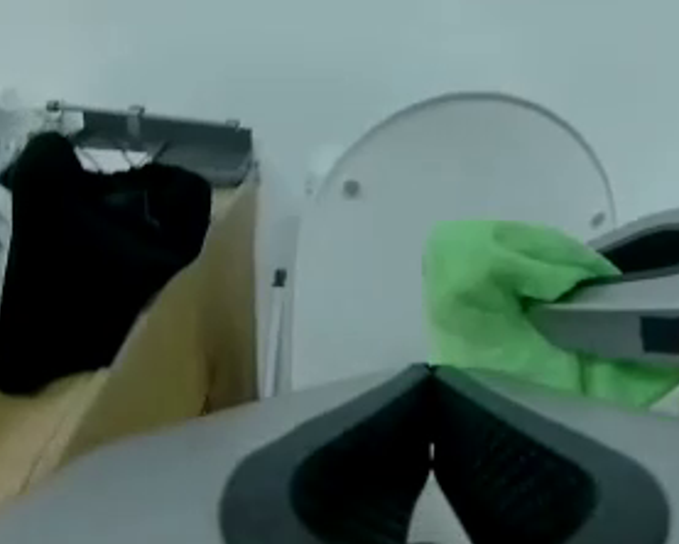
whether the lid at x=422, y=194 is farther from the viewer than the green cloth at x=491, y=290
Yes.

whether the surface at x=555, y=207 is farther from the viewer than the surface at x=503, y=47
No.

whether the surface at x=677, y=300 is farther from the viewer than the surface at x=378, y=96
No.

whether the surface at x=219, y=18 is farther from the viewer than the surface at x=538, y=483
Yes.

what depth is the surface at x=145, y=192 at
0.316 m.

What's the spatial distance between the lid at x=422, y=194 and the green cloth at x=491, y=290?
0.186 m.

